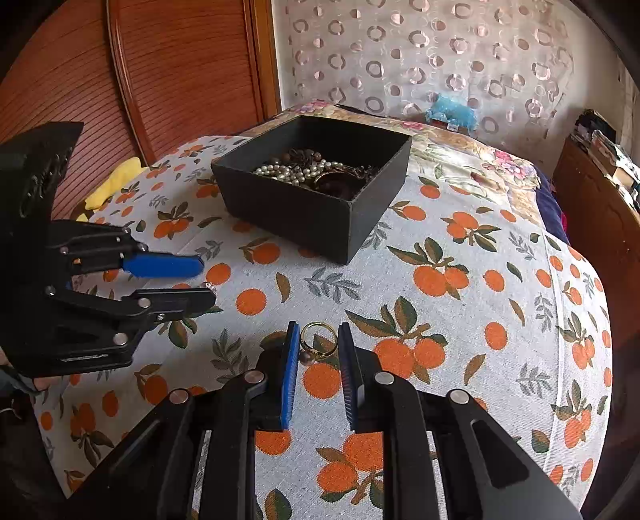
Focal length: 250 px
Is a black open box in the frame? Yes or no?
yes

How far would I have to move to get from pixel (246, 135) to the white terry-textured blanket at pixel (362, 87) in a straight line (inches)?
I can't tell, because I don't see any white terry-textured blanket.

